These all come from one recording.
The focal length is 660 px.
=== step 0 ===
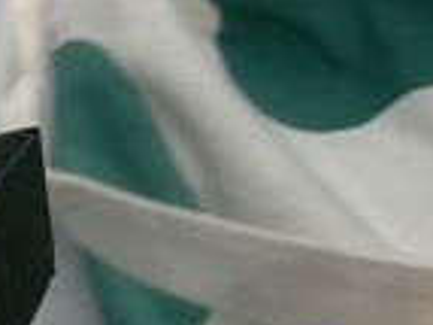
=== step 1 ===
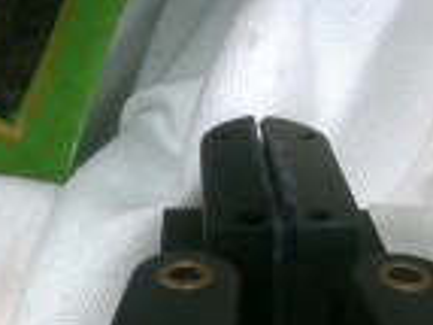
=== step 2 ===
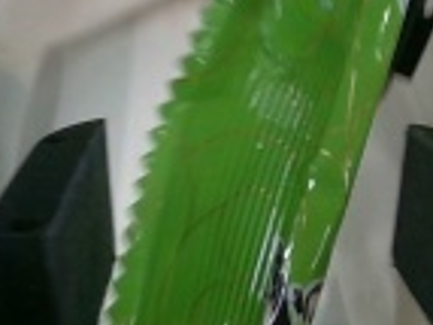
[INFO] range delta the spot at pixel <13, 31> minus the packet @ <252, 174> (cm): 18.6
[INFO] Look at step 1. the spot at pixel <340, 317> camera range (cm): 8.1
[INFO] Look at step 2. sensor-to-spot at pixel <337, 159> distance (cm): 10.6
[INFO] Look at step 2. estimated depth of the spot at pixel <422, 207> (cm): 10.4
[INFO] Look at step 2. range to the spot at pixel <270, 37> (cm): 10.3
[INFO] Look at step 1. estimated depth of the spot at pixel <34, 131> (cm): 13.7
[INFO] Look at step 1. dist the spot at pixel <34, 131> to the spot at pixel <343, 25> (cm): 7.0
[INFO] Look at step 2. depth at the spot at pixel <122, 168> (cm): 30.9
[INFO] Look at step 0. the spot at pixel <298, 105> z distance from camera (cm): 25.8
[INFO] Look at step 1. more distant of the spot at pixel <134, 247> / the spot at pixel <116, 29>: spot at pixel <116, 29>
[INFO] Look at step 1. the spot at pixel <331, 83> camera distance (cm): 14.0
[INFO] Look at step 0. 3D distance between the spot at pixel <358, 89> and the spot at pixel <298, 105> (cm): 2.4
